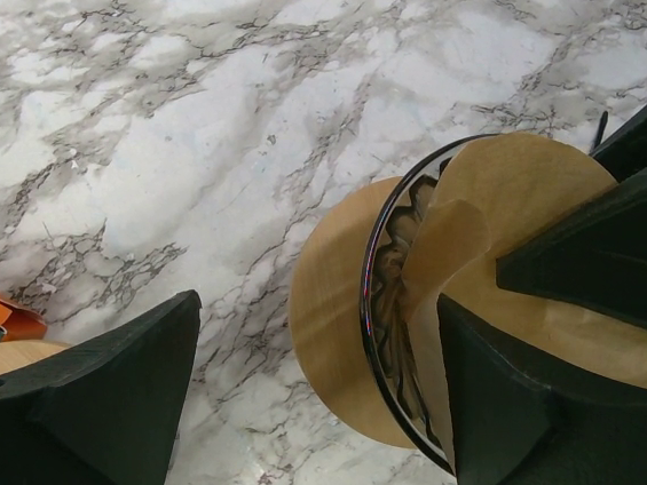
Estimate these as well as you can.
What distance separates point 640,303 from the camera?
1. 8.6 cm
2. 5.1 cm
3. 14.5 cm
3
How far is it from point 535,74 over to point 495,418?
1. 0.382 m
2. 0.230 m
1
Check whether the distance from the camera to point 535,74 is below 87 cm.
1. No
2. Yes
2
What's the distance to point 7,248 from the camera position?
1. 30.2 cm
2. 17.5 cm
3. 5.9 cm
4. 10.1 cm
1
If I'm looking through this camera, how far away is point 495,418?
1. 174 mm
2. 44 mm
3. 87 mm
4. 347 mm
3
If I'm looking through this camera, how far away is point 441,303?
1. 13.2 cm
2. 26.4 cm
1
